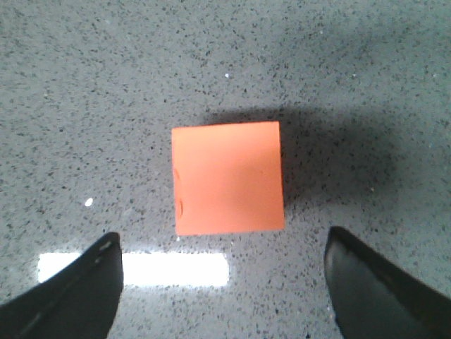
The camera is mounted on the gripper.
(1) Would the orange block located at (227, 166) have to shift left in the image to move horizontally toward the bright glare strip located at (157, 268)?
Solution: yes
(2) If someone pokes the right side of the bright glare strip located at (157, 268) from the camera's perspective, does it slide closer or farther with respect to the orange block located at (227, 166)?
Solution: farther
